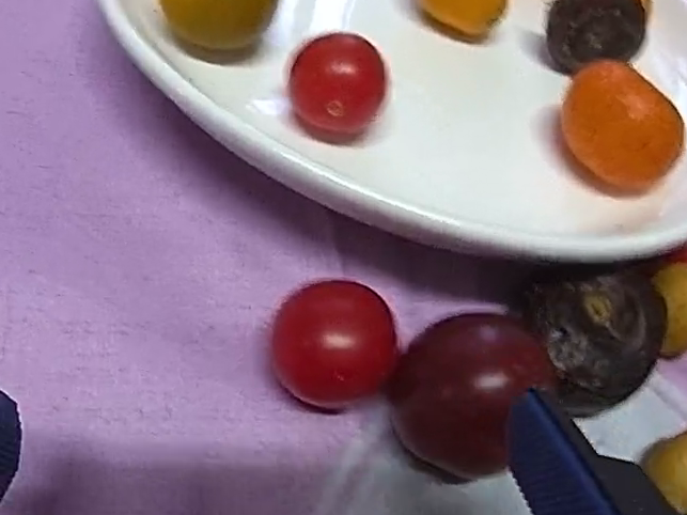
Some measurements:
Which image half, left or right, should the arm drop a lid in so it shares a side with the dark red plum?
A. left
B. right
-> B
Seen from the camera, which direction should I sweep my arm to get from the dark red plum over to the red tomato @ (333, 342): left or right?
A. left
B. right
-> A
